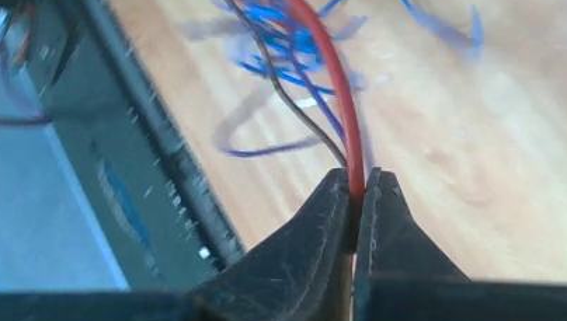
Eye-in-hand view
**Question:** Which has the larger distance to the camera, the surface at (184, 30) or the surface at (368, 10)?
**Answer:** the surface at (184, 30)

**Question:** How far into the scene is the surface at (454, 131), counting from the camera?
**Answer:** about 0.249 m

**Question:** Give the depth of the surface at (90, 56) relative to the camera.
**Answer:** about 0.482 m

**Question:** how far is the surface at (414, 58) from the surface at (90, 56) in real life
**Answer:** about 0.306 m

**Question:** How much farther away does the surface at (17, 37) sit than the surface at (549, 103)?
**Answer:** about 0.355 m

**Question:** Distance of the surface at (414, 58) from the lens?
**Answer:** about 0.256 m

